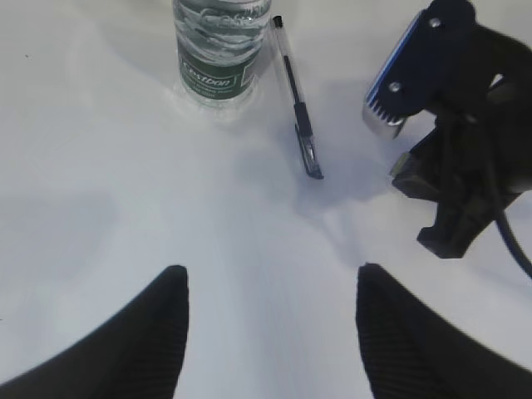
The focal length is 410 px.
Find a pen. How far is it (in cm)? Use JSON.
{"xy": [303, 128], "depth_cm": 34.6}
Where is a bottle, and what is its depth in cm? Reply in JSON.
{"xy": [220, 32], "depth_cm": 24.0}
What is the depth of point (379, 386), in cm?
10.1
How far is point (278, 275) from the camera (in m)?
0.322
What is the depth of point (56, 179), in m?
0.312
